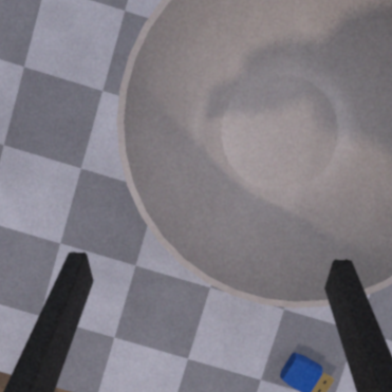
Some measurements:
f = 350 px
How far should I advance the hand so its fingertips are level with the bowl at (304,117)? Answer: About 10.7cm along the axis.
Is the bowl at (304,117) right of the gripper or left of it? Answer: right
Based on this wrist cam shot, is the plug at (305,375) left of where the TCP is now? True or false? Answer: false
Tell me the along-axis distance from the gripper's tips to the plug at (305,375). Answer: Around 3.0cm to go.
